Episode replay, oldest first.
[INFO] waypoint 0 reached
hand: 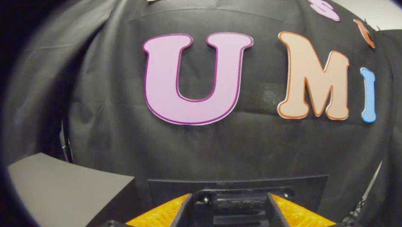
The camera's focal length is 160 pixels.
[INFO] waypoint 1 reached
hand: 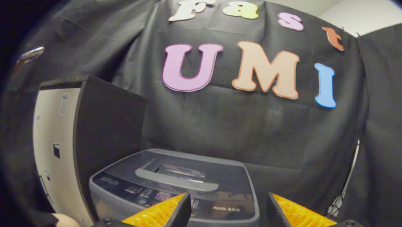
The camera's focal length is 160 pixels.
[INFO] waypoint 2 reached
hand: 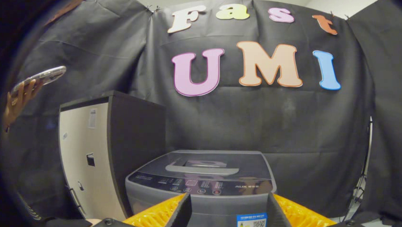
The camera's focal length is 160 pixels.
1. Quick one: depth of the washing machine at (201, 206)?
About 251 mm.
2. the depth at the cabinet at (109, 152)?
About 319 mm.
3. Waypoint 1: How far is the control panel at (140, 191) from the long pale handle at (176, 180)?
Somewhere around 97 mm.
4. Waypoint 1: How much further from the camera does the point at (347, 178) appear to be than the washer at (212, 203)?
The gap is 337 mm.
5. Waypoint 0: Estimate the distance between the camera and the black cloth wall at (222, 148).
Looks like 418 mm.
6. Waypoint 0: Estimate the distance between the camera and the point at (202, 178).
The point at (202, 178) sits about 430 mm away.
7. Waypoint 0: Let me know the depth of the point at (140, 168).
459 mm, roughly.
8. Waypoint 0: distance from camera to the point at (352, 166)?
Its depth is about 379 mm.
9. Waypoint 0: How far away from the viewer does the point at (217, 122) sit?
I'd estimate 413 mm.
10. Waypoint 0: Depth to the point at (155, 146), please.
That's 448 mm.
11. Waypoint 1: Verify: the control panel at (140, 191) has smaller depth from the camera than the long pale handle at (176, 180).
yes
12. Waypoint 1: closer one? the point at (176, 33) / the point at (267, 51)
I'd say the point at (267, 51).
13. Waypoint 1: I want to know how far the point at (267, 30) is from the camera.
Roughly 718 mm.
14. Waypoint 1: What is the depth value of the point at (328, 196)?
Somewhere near 568 mm.
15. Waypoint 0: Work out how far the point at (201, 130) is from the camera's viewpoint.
The point at (201, 130) sits about 423 mm away.
